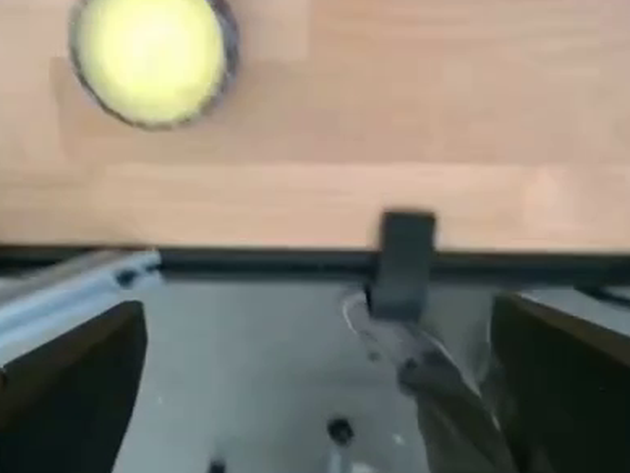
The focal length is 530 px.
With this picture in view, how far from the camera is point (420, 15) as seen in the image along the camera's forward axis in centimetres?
21.9

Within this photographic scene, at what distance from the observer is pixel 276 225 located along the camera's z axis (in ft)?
0.85

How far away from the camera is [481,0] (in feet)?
0.71

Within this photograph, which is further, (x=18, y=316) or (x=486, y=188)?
(x=486, y=188)

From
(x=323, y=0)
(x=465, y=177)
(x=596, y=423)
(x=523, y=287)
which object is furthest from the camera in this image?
(x=523, y=287)

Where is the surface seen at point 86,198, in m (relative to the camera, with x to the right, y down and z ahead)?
(-0.114, -0.019, 0.252)

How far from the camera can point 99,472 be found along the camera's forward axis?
0.08 meters

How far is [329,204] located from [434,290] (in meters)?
0.07

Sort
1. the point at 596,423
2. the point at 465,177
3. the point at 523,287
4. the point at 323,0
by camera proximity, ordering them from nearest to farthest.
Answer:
1. the point at 596,423
2. the point at 323,0
3. the point at 465,177
4. the point at 523,287

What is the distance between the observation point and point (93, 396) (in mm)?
80

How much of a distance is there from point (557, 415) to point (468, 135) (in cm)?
17.1

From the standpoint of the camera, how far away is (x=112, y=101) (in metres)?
0.20

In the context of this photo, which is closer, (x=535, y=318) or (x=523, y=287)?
(x=535, y=318)

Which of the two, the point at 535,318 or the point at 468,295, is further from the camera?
the point at 468,295

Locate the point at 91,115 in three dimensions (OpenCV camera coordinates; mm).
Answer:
(-104, -56, 234)

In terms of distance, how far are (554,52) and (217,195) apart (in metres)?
0.16

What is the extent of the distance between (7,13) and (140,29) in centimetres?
7.9

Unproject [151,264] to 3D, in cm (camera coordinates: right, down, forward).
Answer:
(-8.5, 1.5, 26.6)

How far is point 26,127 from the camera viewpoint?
235 mm

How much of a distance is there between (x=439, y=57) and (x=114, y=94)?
136 millimetres

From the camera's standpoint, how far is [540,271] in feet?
0.90

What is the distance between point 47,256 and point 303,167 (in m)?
0.14

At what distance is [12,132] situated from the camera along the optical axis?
236 millimetres
